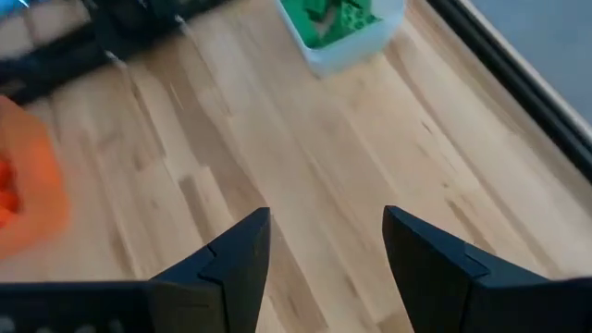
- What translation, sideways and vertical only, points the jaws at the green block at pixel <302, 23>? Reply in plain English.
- 0.4 inches to the left and 3.8 inches up in the tool frame.
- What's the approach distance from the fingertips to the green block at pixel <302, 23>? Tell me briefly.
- Approximately 13.9 inches.
